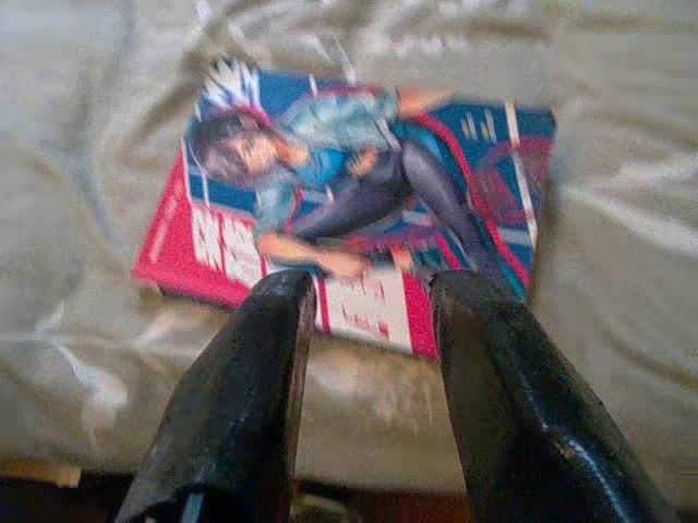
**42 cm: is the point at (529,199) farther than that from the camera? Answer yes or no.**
no

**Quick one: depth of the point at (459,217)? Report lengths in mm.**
234 mm

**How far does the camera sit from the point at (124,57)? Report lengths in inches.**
11.3 in

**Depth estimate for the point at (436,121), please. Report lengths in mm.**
248 mm

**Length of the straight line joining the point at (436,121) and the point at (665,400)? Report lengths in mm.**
195 mm

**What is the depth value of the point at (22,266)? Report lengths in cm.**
25.1 cm

